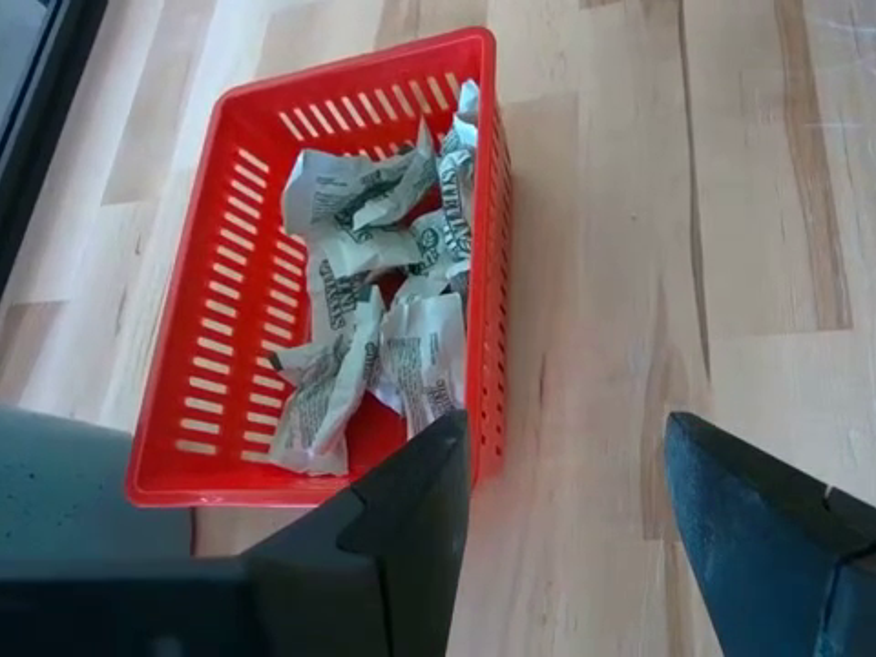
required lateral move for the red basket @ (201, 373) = Left
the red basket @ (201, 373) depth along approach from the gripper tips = 8.6 centimeters
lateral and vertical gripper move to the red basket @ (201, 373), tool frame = Left: 11.7 centimeters, then down: 2.5 centimeters
